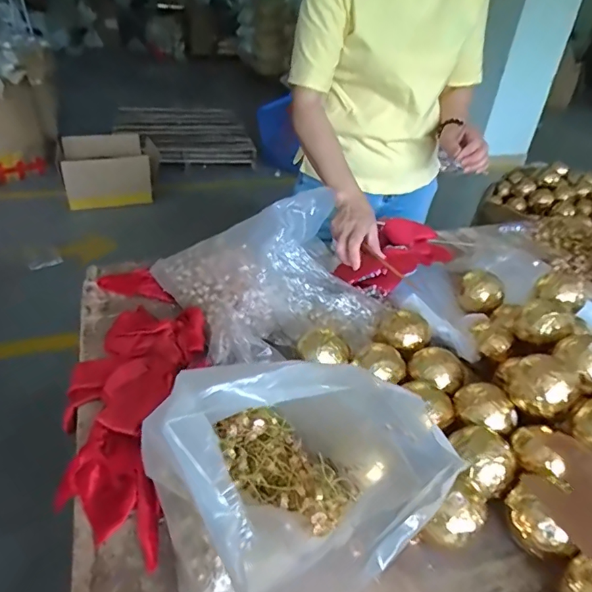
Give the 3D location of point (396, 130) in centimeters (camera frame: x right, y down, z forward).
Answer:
(21.0, -34.8, 97.8)

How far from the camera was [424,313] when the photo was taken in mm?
755

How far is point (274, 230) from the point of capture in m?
0.77

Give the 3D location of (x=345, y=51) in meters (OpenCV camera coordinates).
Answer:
(0.096, -0.476, 0.901)

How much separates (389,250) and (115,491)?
625 millimetres

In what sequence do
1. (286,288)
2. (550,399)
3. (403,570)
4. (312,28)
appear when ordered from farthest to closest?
(312,28), (286,288), (550,399), (403,570)

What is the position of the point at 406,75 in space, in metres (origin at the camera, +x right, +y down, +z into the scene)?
(0.216, -0.432, 0.912)

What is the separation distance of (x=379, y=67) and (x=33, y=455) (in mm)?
1442

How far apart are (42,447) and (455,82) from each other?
154.2cm

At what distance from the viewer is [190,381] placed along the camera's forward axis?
0.33 metres

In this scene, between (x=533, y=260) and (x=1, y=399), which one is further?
(x=1, y=399)

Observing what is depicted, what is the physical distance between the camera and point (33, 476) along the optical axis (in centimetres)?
136.9

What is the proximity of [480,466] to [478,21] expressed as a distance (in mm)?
895

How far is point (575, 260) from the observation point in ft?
3.44

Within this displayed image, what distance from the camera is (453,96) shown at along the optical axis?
1058 mm

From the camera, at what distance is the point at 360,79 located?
0.93 m

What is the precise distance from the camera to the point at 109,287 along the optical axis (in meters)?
0.83

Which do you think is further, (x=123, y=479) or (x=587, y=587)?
(x=123, y=479)

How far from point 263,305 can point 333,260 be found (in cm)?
30.9

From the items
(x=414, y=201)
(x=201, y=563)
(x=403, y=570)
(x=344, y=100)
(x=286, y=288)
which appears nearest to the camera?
(x=201, y=563)

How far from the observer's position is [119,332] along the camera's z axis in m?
0.71

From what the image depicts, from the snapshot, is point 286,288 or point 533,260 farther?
point 533,260

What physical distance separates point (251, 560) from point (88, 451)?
0.24m
